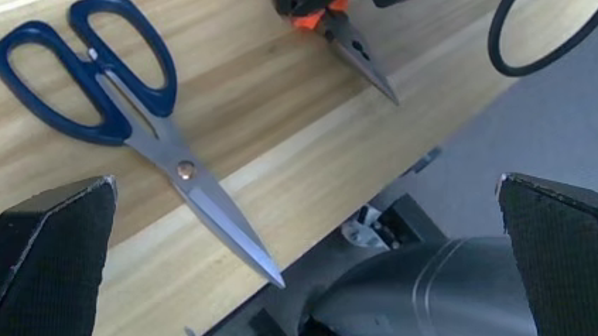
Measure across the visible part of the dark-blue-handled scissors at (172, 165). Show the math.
Actual size ≈ 15.2 cm
Edges: (80, 56), (273, 283)
Size in pixels = √((273 - 80)² + (283 - 56)²) = 298 px
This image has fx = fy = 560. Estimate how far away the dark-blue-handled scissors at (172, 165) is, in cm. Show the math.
Depth = focal length · actual size / size in pixels = 560 · 15.2 / 298 = 28.6 cm
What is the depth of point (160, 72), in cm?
30.4
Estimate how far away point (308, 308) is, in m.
0.585
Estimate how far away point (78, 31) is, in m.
0.293
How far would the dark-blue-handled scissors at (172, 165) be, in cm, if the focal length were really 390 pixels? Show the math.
Depth = focal length · actual size / size in pixels = 390 · 15.2 / 298 = 19.9 cm
